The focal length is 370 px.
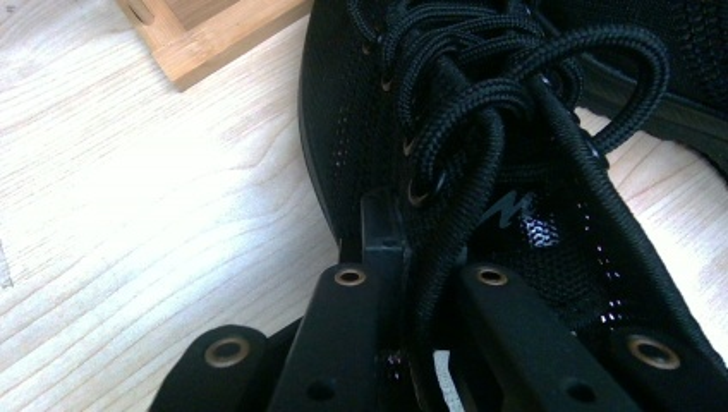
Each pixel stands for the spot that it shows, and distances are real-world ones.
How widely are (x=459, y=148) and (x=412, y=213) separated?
19 mm

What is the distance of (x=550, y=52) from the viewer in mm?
84

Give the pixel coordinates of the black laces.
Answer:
(479,110)

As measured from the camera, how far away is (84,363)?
156 millimetres

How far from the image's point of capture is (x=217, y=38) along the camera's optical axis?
18.5cm

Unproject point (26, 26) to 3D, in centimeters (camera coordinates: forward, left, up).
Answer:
(19.8, 18.0, 9.6)

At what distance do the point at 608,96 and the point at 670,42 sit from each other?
1.26 inches

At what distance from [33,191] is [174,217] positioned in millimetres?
70

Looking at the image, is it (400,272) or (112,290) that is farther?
(112,290)

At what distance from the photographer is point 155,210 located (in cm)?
17.3

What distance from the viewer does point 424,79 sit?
0.10m

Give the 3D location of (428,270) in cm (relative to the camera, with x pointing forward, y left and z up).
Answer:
(7.9, -1.4, -1.4)

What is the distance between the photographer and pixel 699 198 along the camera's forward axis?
17.5 cm

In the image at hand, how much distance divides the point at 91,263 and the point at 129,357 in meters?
0.05

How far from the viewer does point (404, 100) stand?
0.322ft

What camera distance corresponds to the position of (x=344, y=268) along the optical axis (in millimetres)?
77

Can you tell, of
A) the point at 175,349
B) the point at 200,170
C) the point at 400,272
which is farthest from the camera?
the point at 200,170

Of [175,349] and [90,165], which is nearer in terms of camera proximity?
[175,349]
